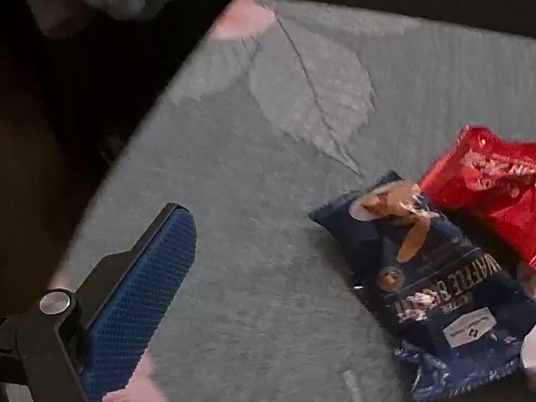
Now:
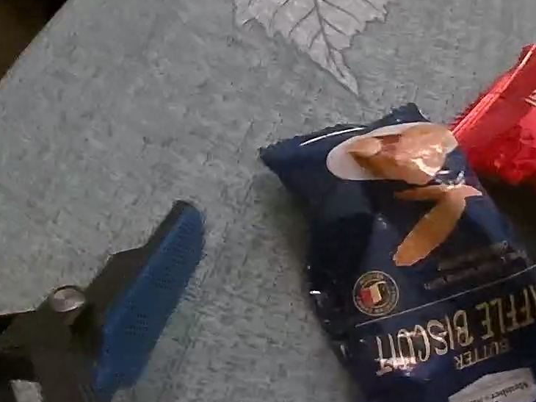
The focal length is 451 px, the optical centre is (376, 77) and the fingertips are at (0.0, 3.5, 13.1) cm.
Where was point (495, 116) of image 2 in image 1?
[442, 173]
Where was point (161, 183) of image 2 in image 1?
[246, 236]
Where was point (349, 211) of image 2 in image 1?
[367, 238]
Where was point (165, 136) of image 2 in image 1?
[242, 208]
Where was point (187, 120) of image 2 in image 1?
[254, 198]
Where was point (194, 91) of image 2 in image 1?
[254, 179]
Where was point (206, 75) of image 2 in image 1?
[260, 169]
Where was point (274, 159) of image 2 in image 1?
[319, 216]
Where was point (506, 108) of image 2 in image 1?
[448, 168]
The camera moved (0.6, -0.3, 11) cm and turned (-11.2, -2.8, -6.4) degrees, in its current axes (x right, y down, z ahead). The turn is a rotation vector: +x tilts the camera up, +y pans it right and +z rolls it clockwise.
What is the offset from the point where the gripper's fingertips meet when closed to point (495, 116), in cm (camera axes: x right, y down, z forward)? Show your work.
Match in image 1: (442, 173)
Lens distortion: too large to triangulate
Depth: about 15.7 cm
Right of the camera: about 4.3 cm
Down from the camera: about 1.4 cm
Offset = (right, down, depth) - fingertips = (4.3, 1.4, 15.7) - (0.0, 3.5, 13.1) = (4.3, -2.1, 2.6) cm
Would the fingertips close on that exact spot? no
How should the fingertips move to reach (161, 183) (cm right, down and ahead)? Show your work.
Match in image 1: (246, 236)
Lens distortion: noticeable, but triangulation still works here
Without the rotation = (246, 236) rotated by (11.2, 2.8, 6.4) degrees = (264, 128)
Disparity in x = 264 - 161 = 103 px
Pixels from centre = 264 - 376 = -112 px
Depth = (focal length * move right - pixels from centre * move ahead) / disparity = (451 * 0.6 - (-112) * 11) / 103 = (270.6 - (-1232)) / 103 = 1502.6 / 103 = 14.6 cm
Right of the camera: about -7.7 cm
Down from the camera: about 3.8 cm
Offset = (right, down, depth) - fingertips = (-7.7, 3.8, 14.6) - (0.0, 3.5, 13.1) = (-7.7, 0.3, 1.5) cm
Would the fingertips close on that exact spot? no
